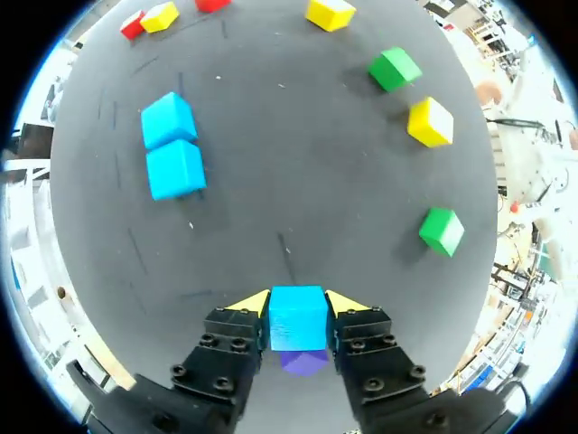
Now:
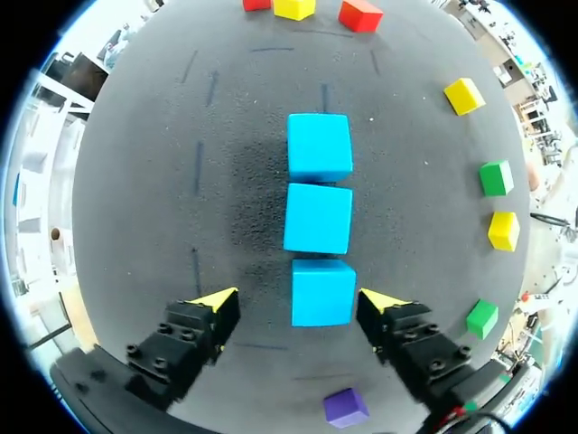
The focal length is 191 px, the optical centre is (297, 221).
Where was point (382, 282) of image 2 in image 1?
[265, 204]
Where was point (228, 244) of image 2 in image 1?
[144, 214]
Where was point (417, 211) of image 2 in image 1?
[281, 128]
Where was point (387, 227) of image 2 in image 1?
[250, 153]
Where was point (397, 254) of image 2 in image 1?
[271, 174]
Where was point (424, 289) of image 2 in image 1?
[324, 202]
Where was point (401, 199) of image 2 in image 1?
[258, 125]
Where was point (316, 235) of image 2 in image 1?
[167, 179]
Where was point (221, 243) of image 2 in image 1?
[141, 216]
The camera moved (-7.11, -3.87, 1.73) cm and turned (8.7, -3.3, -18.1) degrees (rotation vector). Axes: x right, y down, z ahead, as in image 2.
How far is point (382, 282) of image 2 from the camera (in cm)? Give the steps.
Match in image 1: (265, 204)
Lens distortion: too large to triangulate
Depth ≈ 11.5 cm
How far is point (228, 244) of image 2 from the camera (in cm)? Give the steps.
Match in image 1: (144, 214)
Lens distortion: too large to triangulate
Depth ≈ 11.1 cm
